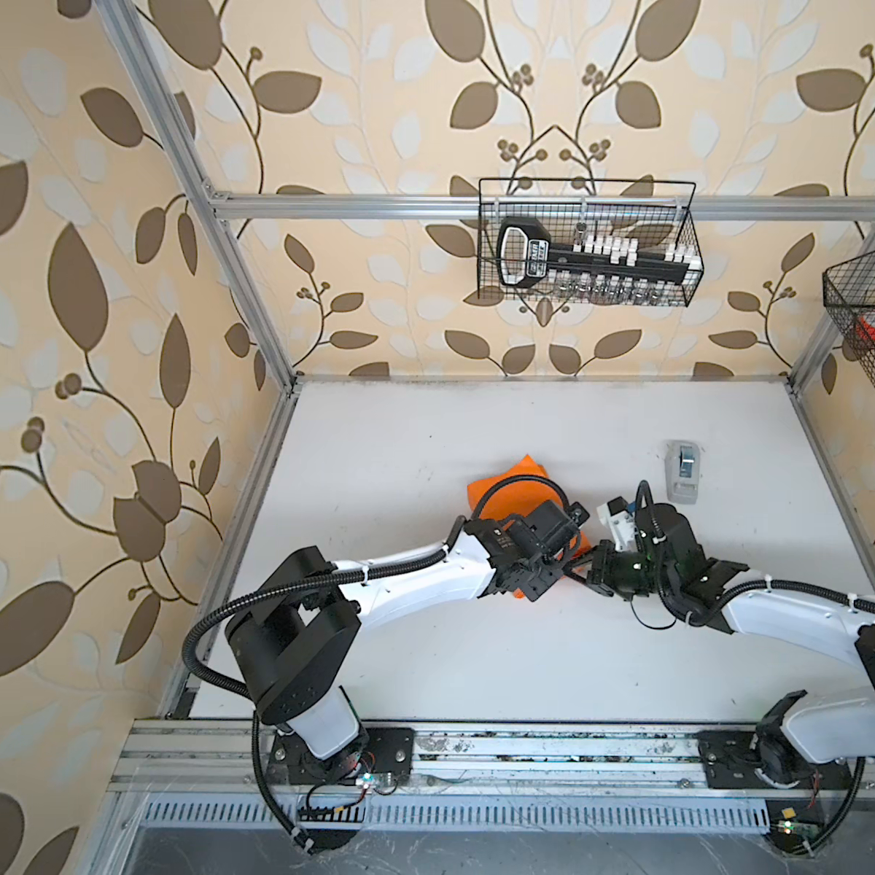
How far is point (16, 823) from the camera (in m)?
0.612
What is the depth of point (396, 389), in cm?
121.8
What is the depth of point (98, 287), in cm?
72.9
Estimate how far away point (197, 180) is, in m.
0.893
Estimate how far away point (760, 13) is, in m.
0.735
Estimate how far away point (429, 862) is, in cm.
68.6
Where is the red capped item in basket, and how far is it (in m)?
(872, 324), 0.888 m
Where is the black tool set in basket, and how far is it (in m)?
(525, 257), 0.861 m
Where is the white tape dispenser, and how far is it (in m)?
(682, 457), 1.023 m
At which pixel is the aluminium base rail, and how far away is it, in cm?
(181, 776), 74.2 cm
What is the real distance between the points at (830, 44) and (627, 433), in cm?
70.2
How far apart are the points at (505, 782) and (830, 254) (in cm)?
105.4
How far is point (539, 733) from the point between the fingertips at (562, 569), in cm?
23.6
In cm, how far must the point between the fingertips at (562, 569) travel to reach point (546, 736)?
23.8
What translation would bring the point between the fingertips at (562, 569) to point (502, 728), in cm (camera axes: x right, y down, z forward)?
-9.4, 21.5, -6.6
